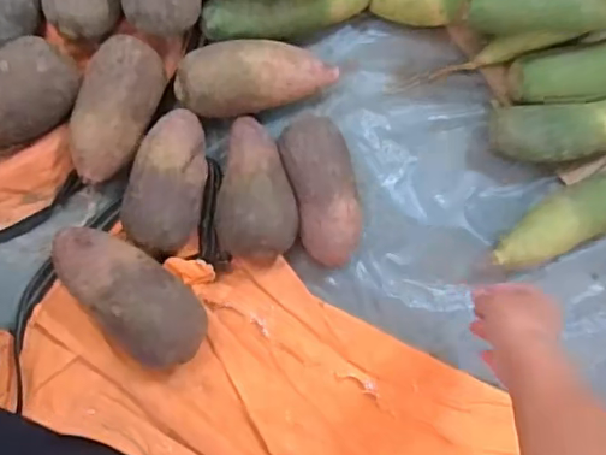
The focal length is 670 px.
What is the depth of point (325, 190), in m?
0.64
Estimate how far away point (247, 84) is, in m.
0.63
